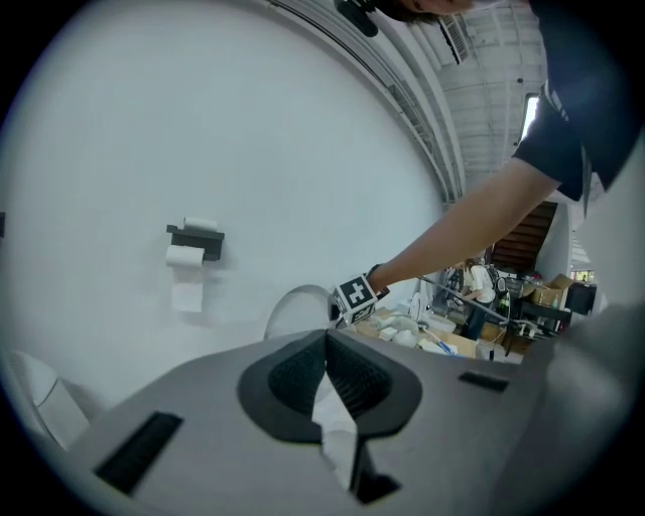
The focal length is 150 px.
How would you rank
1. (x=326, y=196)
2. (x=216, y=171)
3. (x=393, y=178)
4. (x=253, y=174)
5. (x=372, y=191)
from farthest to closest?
(x=393, y=178), (x=372, y=191), (x=326, y=196), (x=253, y=174), (x=216, y=171)

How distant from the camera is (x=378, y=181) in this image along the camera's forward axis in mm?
1001

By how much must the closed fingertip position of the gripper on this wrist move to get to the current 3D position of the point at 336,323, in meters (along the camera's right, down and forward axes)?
(0.031, 0.130, 0.289)

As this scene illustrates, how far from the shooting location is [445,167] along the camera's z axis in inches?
65.19

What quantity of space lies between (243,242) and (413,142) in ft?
7.014

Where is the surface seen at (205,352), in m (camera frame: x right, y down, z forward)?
(-0.461, 0.378, 0.453)

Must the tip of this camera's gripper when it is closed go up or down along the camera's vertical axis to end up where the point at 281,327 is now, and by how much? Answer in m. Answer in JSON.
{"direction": "down", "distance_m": 0.174}

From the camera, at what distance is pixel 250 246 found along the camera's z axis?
1.758ft

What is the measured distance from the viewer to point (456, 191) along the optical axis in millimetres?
2131

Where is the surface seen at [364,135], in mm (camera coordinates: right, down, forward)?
(286, -823, 851)

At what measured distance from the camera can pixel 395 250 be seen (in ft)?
4.223

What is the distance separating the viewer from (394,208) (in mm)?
1194

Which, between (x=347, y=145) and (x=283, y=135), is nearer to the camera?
(x=283, y=135)

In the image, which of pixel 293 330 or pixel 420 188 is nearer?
pixel 293 330

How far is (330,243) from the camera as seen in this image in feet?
2.570

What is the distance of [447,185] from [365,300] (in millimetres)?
3125

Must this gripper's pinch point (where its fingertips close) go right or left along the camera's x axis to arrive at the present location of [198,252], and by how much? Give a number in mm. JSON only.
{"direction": "left", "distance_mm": 352}

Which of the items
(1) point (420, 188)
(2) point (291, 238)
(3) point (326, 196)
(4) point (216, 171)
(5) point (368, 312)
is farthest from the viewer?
(1) point (420, 188)

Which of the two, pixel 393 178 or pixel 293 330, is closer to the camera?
pixel 293 330

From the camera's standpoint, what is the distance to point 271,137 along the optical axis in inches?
19.95

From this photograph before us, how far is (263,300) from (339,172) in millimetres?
739

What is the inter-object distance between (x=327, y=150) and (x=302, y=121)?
18.7 cm

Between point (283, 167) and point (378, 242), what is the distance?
81.5cm

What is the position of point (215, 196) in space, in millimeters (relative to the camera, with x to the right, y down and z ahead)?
(-359, -204, 430)

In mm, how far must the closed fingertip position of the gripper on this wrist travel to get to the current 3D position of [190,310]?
509

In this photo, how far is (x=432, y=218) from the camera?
2093 millimetres

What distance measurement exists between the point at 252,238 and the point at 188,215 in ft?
0.766
